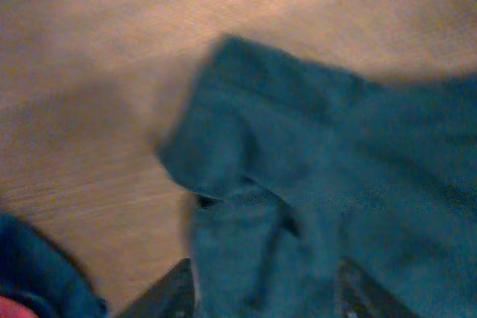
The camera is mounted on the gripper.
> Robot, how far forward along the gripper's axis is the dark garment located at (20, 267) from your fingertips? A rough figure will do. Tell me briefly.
9 cm more.
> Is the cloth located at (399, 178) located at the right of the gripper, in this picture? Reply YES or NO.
YES
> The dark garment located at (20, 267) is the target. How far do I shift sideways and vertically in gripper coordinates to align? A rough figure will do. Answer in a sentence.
Aligning the claw with the dark garment located at (20, 267) in gripper coordinates takes 18 cm left and 8 cm down.
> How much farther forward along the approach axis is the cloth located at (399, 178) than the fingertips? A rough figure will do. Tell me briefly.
Something like 10 cm.
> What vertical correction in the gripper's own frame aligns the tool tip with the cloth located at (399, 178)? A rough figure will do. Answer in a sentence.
The gripper's vertical error to the cloth located at (399, 178), expressed in its own frame, is 2 cm down.
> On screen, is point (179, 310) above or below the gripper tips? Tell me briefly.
Point (179, 310) appears below the gripper tips in the image.
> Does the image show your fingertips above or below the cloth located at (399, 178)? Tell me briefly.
In the image, the fingertips are below the cloth located at (399, 178).
